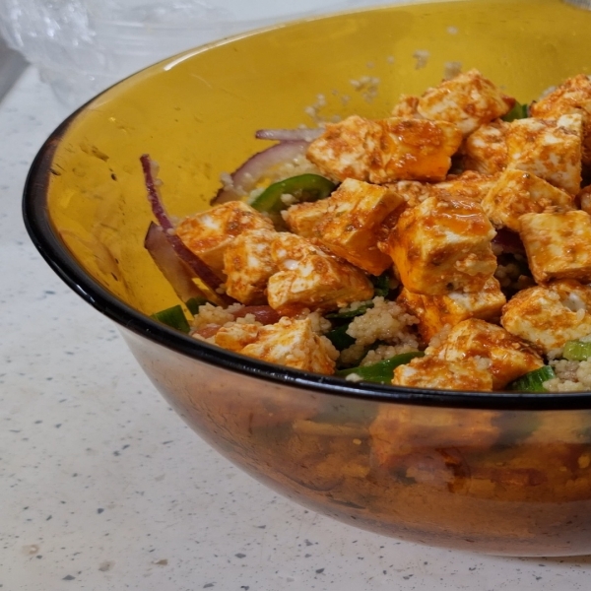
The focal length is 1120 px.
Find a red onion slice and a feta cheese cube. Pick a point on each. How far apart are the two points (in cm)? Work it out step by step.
Red onion slice: pixel (173, 238), depth ≈ 26.6 cm
Feta cheese cube: pixel (385, 149), depth ≈ 26.6 cm
Gap in the image plane ≈ 5.5 cm
Depth gap = 26.6 − 26.6 = 0.0 cm
Straight-line distance = √(gap in the image plane² + depth gap²) = √(5.5² + 0.0²) = 5.5 cm
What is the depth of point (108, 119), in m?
0.256
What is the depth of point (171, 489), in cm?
25.2
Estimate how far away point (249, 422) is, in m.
0.203
